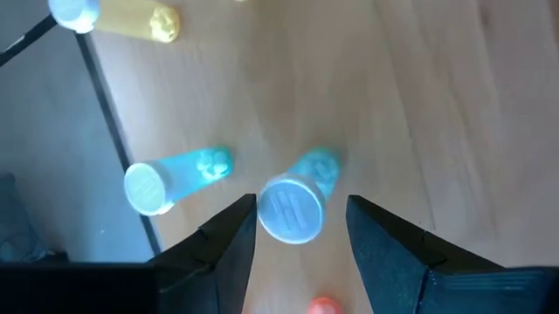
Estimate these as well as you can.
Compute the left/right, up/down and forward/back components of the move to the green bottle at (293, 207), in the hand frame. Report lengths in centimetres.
0.6 to the left, 0.6 up and 1.0 back
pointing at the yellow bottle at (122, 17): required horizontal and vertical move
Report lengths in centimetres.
9.4 to the left and 7.5 up
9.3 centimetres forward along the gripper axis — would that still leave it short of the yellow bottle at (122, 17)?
nope
